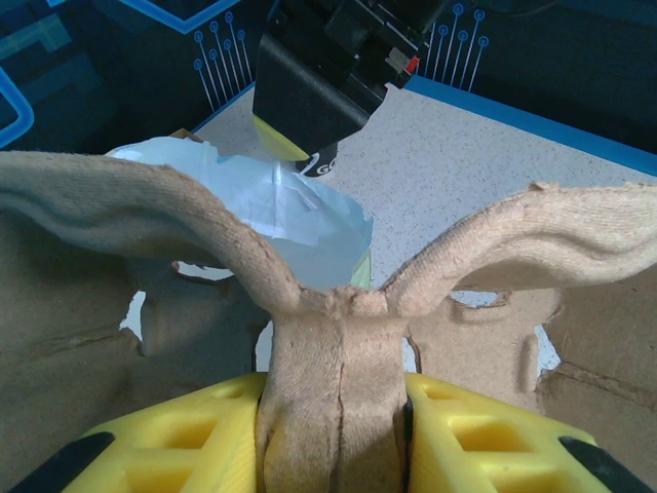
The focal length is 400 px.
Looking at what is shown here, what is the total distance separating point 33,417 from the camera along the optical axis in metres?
0.102

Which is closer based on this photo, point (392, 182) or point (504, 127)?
point (392, 182)

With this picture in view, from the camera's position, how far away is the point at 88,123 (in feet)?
1.840

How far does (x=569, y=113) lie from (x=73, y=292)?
0.781 meters

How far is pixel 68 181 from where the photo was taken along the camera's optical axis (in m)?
0.067

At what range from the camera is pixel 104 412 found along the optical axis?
11.1cm

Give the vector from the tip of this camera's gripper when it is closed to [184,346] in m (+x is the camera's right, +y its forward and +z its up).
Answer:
(-0.040, 0.014, 0.007)

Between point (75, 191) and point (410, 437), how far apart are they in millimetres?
73

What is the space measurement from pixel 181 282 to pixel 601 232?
0.314 ft

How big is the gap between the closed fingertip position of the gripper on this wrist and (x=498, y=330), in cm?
5.1

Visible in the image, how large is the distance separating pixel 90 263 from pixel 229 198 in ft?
0.469

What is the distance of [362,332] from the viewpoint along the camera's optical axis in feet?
0.225

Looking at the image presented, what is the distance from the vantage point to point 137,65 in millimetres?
583

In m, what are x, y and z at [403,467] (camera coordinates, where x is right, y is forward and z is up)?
(0.013, 0.070, -0.039)

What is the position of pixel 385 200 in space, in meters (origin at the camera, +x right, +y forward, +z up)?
(0.085, 0.597, 0.067)

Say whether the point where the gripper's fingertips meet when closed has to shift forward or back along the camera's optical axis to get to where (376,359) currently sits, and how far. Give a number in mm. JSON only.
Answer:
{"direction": "back", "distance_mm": 24}

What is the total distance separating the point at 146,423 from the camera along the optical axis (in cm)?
6.6

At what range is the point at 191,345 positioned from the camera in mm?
107

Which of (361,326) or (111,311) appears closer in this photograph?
(361,326)

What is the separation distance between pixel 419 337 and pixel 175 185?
0.070 metres

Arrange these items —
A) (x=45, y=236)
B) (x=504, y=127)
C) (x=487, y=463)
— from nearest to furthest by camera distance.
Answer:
(x=487, y=463), (x=45, y=236), (x=504, y=127)

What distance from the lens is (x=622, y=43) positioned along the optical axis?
1.859ft

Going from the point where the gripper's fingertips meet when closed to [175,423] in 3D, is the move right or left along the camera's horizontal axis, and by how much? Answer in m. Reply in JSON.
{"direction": "left", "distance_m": 0.028}

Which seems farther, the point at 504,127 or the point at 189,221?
the point at 504,127

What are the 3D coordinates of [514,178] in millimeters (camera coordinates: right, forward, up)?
(287, 612, 104)

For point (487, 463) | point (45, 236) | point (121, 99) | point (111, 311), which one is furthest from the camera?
point (121, 99)

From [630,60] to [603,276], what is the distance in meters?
0.684
